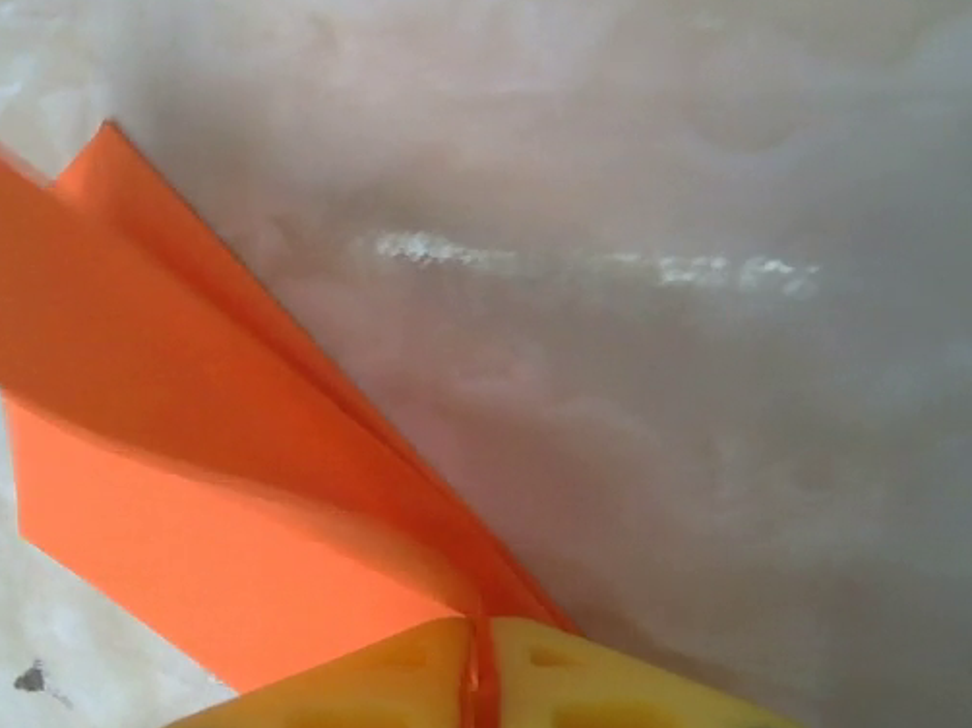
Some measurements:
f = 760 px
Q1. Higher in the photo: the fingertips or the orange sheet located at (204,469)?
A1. The orange sheet located at (204,469).

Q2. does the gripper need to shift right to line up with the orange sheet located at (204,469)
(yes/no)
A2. No.

